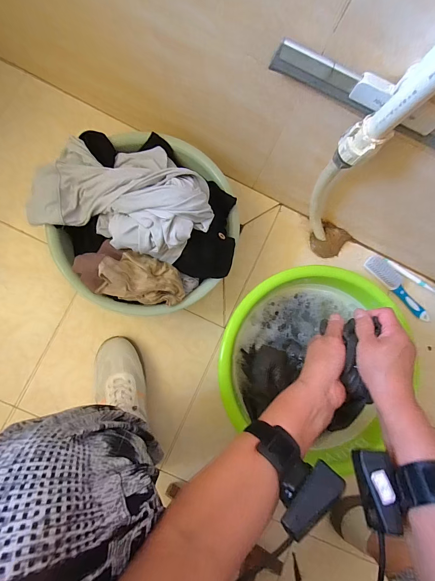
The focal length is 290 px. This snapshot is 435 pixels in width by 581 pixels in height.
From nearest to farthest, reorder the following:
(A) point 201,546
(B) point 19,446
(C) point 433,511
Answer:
1. (B) point 19,446
2. (A) point 201,546
3. (C) point 433,511

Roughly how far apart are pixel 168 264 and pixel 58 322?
0.274m

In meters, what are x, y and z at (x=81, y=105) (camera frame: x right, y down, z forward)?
(-0.287, -0.389, 0.618)

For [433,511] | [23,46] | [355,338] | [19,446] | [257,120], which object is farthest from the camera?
[23,46]

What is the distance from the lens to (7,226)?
576 millimetres

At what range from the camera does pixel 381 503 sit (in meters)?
0.280

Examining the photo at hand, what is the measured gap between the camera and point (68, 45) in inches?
20.09

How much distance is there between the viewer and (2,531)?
0.143 meters

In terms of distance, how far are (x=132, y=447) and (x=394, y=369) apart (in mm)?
294

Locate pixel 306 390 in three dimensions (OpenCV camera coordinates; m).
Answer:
(0.104, 0.116, 0.340)

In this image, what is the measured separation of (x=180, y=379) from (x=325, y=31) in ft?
1.822

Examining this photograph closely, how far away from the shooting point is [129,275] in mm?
439

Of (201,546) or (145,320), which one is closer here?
(201,546)

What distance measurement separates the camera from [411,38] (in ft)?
0.887

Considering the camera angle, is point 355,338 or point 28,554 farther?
point 355,338

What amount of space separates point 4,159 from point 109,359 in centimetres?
45.5

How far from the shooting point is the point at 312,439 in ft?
1.063

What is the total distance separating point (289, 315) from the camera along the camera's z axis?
57.3 cm

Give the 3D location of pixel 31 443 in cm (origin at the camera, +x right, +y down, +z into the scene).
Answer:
(-11.8, 9.7, 18.6)

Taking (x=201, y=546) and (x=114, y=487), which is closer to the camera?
(x=114, y=487)

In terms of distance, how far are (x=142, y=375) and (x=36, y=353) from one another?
214 mm

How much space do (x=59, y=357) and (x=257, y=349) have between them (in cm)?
38.7

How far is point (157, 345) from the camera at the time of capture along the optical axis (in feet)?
1.912
